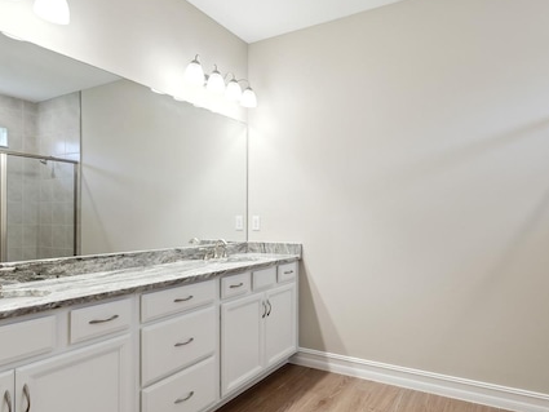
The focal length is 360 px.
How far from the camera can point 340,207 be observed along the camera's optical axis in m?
2.67

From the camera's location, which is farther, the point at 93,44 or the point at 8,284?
the point at 93,44

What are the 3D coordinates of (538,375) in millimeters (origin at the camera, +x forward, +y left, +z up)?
(1915, -1581, -1016)

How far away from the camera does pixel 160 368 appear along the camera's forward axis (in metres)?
1.76

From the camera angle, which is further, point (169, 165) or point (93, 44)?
point (169, 165)

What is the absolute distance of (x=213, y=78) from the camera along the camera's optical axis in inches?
106

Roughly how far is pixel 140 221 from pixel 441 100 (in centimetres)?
211

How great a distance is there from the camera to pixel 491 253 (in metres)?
2.08

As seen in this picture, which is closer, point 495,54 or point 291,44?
point 495,54

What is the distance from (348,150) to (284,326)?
1.40 meters

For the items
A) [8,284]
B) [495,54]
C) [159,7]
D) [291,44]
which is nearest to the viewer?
[8,284]

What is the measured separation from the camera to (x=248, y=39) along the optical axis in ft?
10.3

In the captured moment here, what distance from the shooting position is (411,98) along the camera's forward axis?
2396 millimetres

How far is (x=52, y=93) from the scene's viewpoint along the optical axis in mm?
1969

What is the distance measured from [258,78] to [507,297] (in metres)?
2.53

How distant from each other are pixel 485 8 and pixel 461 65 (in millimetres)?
366

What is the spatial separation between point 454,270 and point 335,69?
5.64ft

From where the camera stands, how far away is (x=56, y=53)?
6.46 ft

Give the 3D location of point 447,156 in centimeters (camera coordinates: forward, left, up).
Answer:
(224, -116, 33)

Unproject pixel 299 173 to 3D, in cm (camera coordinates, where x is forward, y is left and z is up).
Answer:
(287, -21, 26)

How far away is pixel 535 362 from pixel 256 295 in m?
1.77

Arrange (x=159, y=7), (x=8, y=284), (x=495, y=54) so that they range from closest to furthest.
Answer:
(x=8, y=284) → (x=495, y=54) → (x=159, y=7)

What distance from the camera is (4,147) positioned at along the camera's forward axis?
5.94 ft
